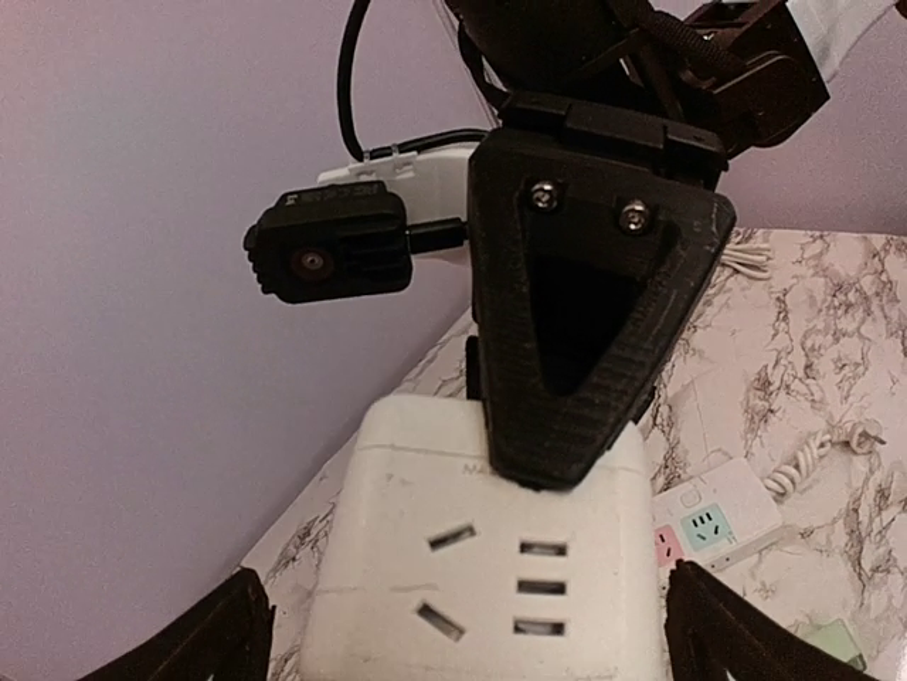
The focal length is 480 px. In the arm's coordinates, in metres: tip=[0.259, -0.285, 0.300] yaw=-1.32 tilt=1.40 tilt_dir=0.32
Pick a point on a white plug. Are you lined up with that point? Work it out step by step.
White plug: pixel (461, 575)
Spot straight below the gripper: (467, 599)
Offset right in the picture: about 0.012 m
Offset up in the picture: about -0.010 m (measured in the arm's xy plane; from this camera angle, the point appears above the landing spot)
Picture right, in the arm's axes = (cos(yaw), sin(yaw)) = (cos(-1.32), sin(-1.32)) = (0.248, -0.969)
Picture up, in the arm's axes = (-sin(yaw), cos(yaw)) = (0.969, 0.248)
Move = offset right * picture right + offset up * picture up = 0.012 * (0.248, -0.969) + (-0.010) * (0.969, 0.248) = (-0.007, -0.014) m
Goal = tip + move = (0.259, -0.285) + (-0.007, -0.014) = (0.252, -0.299) m
Length of the move = sqrt((-0.007)^2 + (-0.014)^2) = 0.016 m
Lined up (within 0.02 m)? 0.016 < 0.02, so yes
